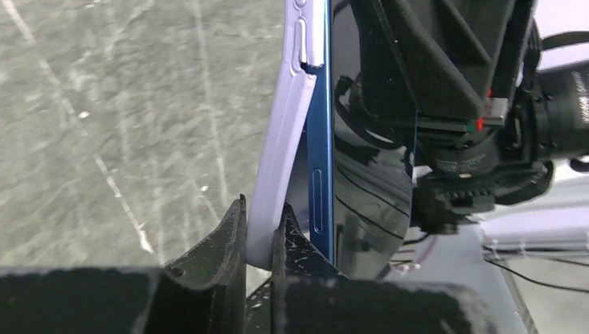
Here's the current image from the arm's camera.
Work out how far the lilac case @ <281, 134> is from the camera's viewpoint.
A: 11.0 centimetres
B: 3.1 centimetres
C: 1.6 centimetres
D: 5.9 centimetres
A
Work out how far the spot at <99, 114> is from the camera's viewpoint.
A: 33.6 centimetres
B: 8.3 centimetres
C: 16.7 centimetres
A
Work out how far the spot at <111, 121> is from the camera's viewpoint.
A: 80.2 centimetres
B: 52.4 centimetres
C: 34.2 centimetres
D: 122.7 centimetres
C
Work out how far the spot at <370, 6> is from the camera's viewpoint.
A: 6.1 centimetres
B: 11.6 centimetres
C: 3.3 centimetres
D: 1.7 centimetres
B
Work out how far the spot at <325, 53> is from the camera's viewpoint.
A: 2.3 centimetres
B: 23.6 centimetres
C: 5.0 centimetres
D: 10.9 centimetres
D
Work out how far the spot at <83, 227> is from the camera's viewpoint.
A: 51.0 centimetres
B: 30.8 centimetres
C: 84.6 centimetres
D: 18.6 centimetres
B
